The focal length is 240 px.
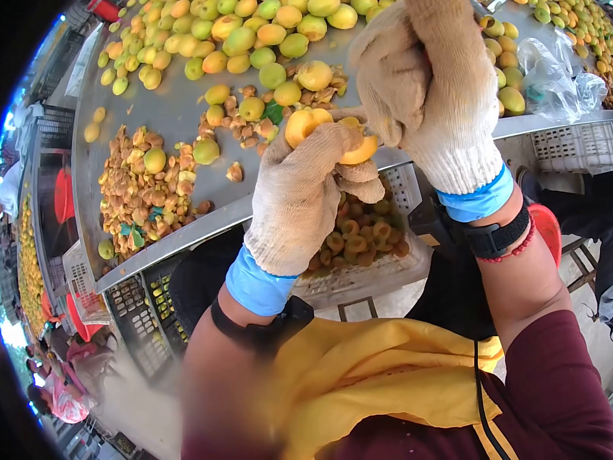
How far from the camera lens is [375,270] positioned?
53.4cm

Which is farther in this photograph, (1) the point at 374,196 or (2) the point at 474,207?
(1) the point at 374,196

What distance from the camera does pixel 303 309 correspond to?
0.259 meters

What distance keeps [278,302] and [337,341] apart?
0.172 metres

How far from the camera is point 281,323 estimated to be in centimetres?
24.5

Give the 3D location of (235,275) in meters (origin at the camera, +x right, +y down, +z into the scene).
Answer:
(-0.063, 0.039, 0.197)

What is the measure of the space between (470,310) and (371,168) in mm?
231

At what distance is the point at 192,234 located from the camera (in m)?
0.296

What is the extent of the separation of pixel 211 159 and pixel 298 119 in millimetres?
203

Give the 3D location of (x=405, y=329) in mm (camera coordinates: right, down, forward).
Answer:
(133, 140, 287)

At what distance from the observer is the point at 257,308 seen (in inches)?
7.97

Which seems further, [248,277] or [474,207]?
[248,277]

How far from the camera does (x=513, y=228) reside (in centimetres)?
12.6

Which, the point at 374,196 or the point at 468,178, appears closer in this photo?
the point at 468,178

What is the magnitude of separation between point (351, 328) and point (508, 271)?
266 mm

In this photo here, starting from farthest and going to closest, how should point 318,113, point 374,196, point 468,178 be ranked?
point 374,196
point 318,113
point 468,178

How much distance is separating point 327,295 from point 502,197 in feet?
1.334

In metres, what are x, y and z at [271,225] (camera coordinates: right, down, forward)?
(-0.025, -0.003, 0.171)

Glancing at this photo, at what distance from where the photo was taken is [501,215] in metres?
0.124

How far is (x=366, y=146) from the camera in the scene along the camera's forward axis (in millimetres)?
177

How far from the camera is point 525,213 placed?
0.418 ft

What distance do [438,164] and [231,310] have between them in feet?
0.691

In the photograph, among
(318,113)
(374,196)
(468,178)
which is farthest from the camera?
(374,196)
